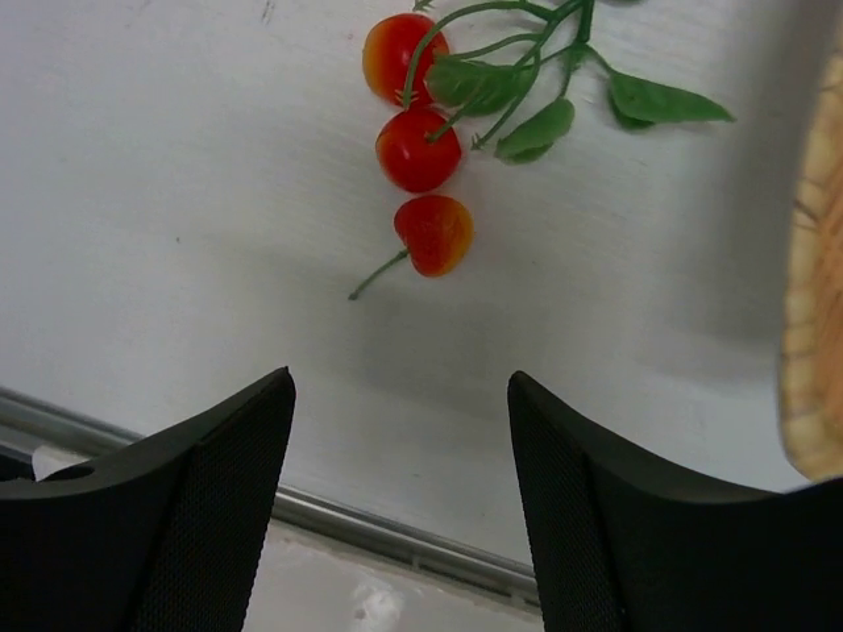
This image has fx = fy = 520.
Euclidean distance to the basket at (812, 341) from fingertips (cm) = 10.2
